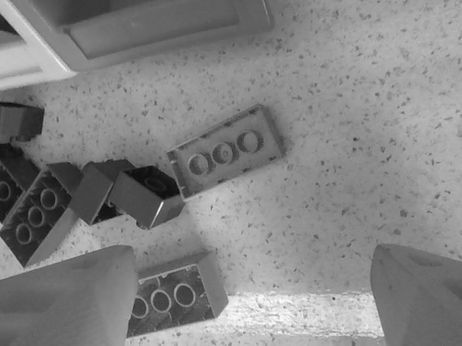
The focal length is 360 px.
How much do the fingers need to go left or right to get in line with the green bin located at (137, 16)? left by 5.7cm
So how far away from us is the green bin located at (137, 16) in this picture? 17.8cm
